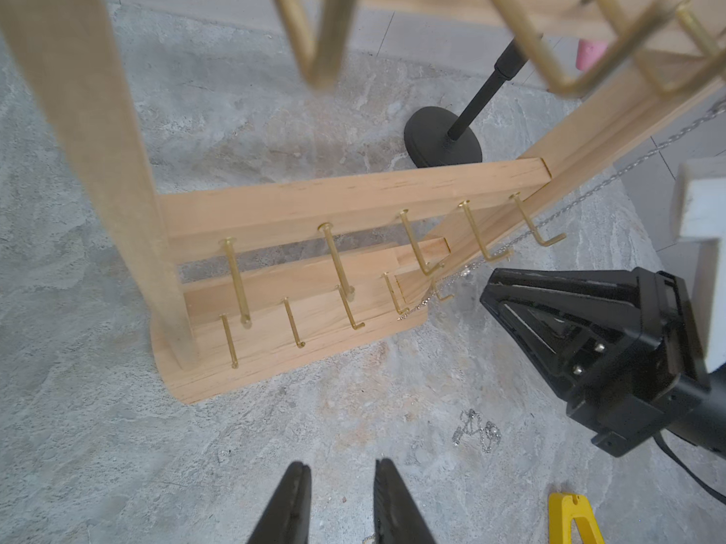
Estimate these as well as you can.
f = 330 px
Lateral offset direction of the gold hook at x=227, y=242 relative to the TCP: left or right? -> left
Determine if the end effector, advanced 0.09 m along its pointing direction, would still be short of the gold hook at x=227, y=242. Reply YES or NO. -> NO
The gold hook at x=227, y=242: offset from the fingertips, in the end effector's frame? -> left by 0.042 m, then up by 0.047 m, then forward by 0.049 m
